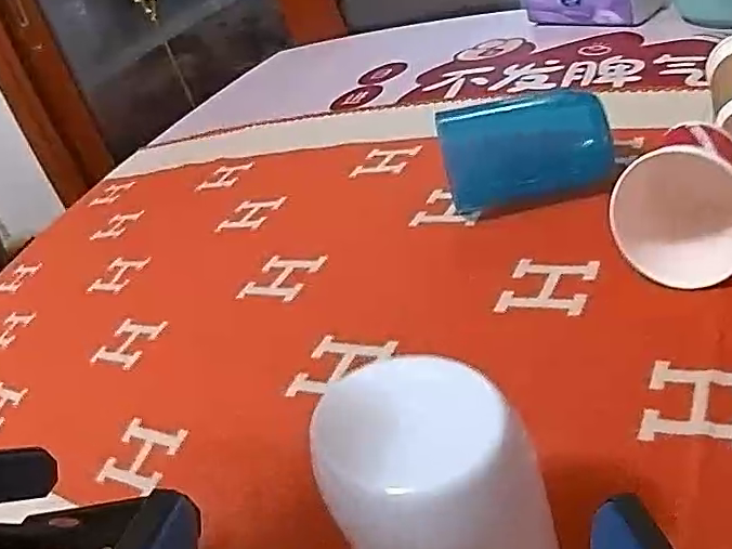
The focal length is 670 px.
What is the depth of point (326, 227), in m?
0.50
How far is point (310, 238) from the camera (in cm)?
49.1
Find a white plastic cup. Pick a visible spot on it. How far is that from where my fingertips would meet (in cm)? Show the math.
Where the fingertips would meet: pixel (395, 519), depth ≈ 12.9 cm
White plastic cup: pixel (441, 504), depth ≈ 17.3 cm
Ahead = object depth − fingertip depth = 17.3 − 12.9 = 4.4 cm
Right of the fingertips ≈ 1.3 cm
Down from the fingertips ≈ 0.8 cm
Straight-line distance = √(ahead² + right² + down²) = √(4.4² + 1.3² + 0.8²) = 4.7 cm
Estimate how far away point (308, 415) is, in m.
0.34
